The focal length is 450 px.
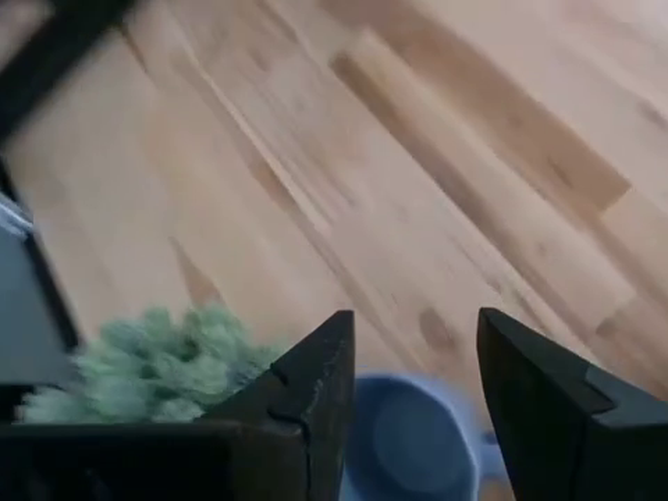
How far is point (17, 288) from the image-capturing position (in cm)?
46.2

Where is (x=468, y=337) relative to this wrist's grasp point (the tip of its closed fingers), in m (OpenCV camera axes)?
(0.067, 0.038, 0.178)

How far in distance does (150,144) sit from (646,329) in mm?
423

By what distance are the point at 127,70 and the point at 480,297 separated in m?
0.410

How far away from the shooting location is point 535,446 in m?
0.072

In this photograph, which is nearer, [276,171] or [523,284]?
[523,284]

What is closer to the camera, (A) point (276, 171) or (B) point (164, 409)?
(B) point (164, 409)

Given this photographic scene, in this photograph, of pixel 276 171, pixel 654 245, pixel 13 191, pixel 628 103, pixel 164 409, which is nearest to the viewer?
pixel 164 409

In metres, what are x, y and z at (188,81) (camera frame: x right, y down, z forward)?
(-0.134, -0.157, 0.432)

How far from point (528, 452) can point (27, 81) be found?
59.9 cm

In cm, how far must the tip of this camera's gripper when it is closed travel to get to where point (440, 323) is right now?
19.5

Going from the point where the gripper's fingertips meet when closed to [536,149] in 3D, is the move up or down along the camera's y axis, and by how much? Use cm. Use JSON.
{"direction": "up", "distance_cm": 8.6}

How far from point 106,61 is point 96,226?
0.583 ft

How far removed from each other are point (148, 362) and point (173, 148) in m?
0.244

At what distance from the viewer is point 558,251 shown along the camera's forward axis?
0.273 meters

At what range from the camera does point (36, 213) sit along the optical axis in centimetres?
47.7

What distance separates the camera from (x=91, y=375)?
23.4cm

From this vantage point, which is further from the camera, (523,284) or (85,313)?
(85,313)

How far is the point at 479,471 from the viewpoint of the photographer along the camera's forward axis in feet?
0.595

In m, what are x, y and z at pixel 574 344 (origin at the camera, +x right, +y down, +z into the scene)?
(0.145, 0.057, 0.259)

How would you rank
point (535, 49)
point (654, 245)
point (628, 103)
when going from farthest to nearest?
point (535, 49)
point (628, 103)
point (654, 245)

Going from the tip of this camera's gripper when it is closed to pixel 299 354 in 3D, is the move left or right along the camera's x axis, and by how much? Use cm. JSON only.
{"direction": "left", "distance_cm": 2.7}

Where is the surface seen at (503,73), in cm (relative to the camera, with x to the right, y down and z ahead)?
(12.1, -12.7, 31.1)

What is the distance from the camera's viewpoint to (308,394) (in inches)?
2.57

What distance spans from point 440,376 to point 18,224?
43.9 centimetres

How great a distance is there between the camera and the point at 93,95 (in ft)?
1.577

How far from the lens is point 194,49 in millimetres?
438
